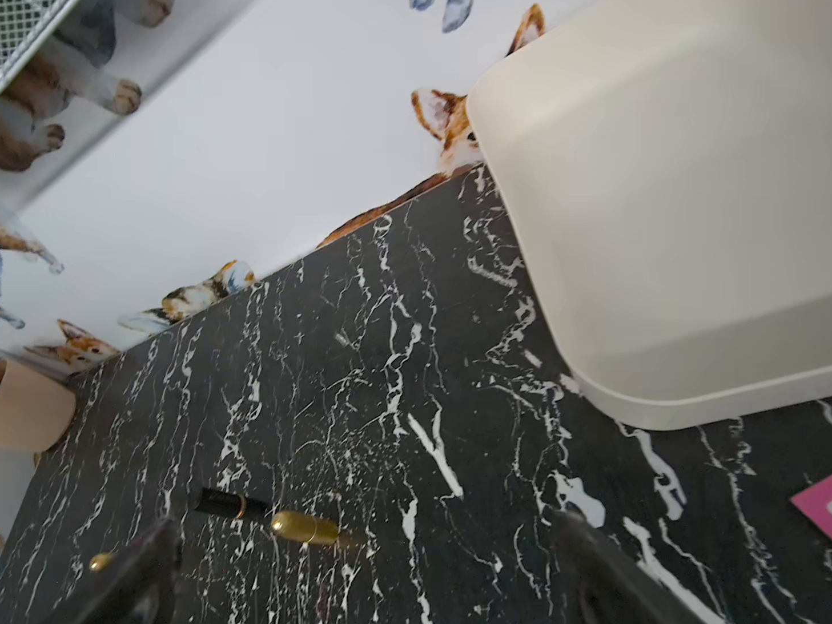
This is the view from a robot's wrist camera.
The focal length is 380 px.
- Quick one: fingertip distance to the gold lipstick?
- About 9.4 inches.
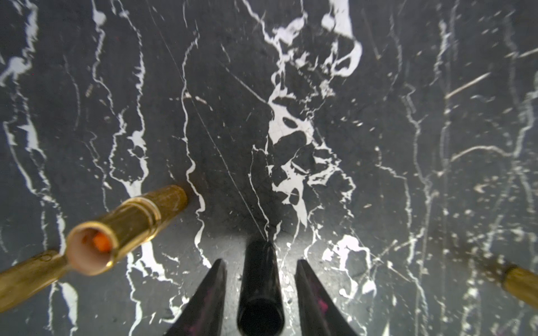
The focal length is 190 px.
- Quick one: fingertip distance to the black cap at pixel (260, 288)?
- About 0.6 inches.
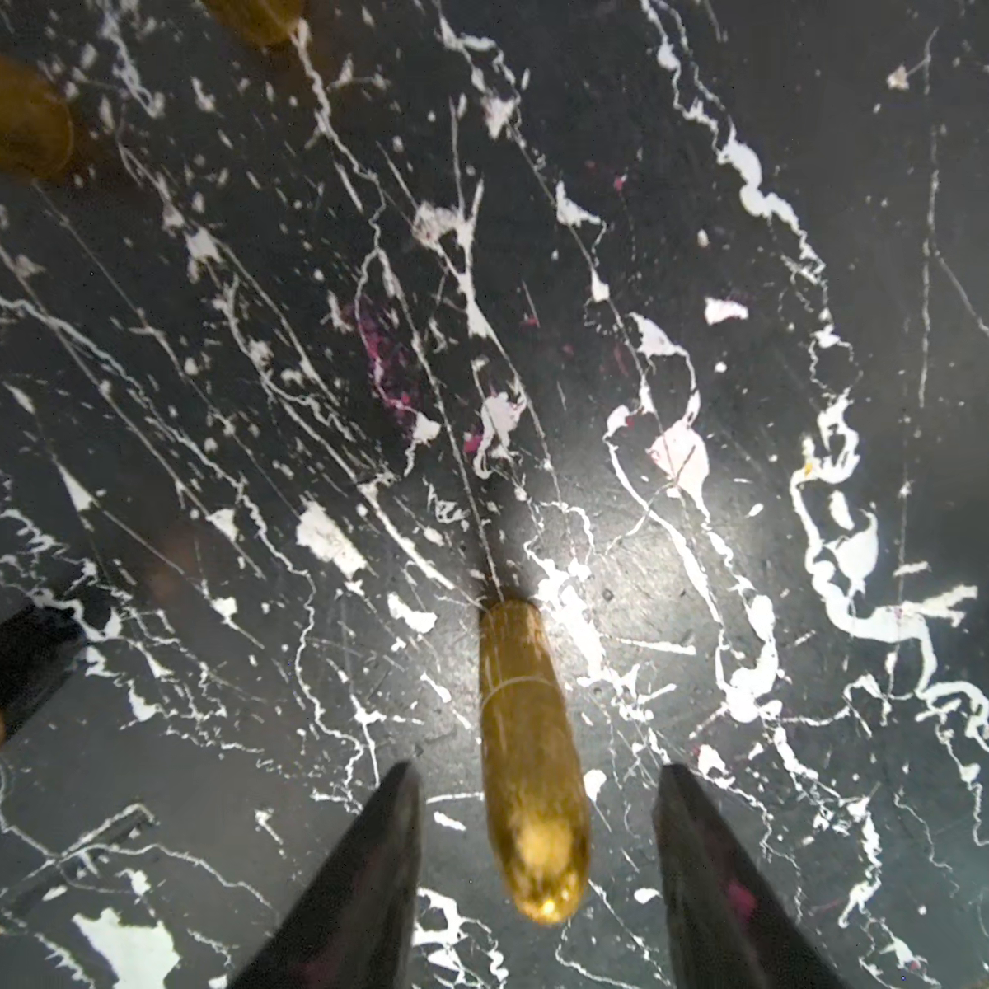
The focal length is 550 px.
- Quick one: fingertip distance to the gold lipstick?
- About 0.3 inches.
